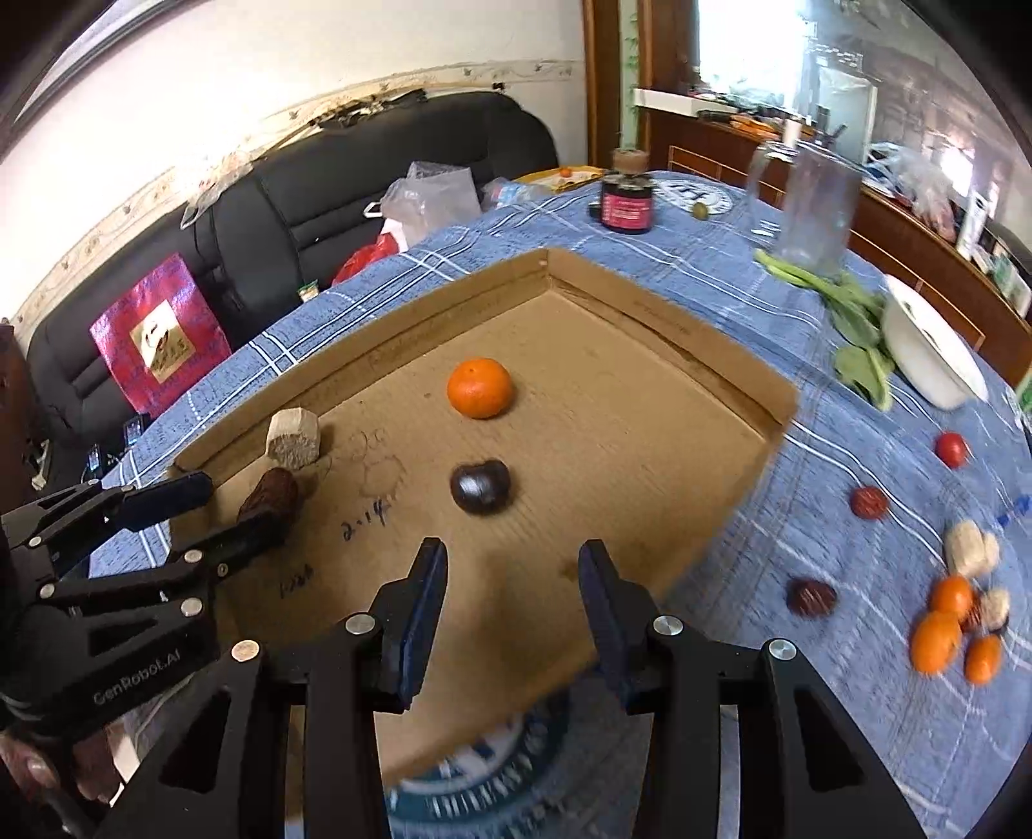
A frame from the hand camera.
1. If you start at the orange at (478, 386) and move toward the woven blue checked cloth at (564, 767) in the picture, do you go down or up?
down
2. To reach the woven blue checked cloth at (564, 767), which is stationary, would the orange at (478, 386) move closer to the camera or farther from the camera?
closer
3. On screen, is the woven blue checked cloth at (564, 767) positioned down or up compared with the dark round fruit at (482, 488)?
down
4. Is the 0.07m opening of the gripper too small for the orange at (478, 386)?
nope
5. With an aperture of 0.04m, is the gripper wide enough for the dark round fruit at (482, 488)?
yep
